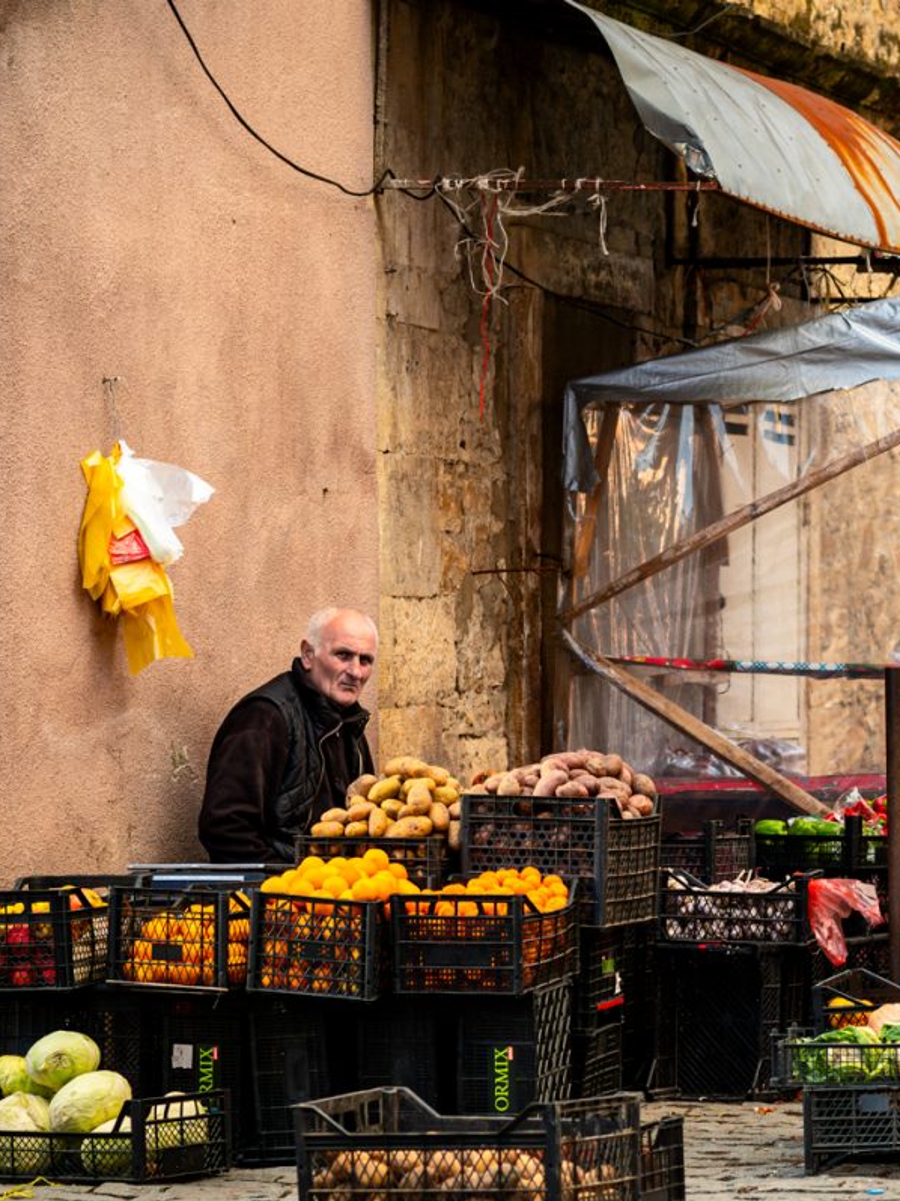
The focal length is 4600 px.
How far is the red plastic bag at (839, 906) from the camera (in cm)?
1632.9
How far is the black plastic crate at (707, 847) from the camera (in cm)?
1705.8
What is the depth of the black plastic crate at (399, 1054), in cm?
1375.2
